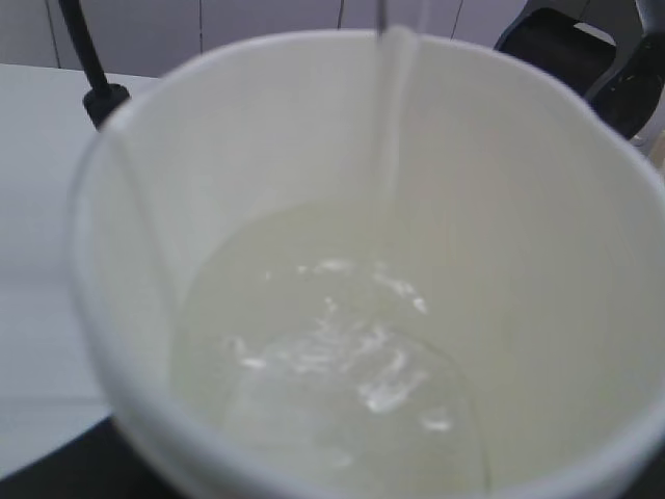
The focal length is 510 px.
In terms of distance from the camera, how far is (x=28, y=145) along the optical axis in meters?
0.474

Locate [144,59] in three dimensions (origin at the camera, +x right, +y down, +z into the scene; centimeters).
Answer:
(-45.7, -42.1, 125.3)

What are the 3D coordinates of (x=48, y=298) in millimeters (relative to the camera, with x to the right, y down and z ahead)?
(-190, 44, 345)

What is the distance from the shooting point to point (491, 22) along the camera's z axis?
1373 mm

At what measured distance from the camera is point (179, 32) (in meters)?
1.223

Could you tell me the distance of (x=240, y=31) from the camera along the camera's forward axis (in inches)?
48.80

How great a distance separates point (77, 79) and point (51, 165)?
17.8 cm

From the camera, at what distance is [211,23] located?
122.3cm

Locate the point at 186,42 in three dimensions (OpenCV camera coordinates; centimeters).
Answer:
(-35.0, -45.7, 123.4)

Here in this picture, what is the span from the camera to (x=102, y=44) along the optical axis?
48.07 inches

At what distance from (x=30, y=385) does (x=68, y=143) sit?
265mm

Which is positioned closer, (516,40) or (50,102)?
(516,40)

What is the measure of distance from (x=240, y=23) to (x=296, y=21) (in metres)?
0.135

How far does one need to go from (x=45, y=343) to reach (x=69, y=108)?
30.7 centimetres

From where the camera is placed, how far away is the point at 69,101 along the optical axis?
0.544 meters

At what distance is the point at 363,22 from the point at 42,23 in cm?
74.9

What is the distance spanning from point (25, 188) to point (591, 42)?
0.426m

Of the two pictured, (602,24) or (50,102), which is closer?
(602,24)

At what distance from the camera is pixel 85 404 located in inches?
11.49

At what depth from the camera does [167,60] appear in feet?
4.124
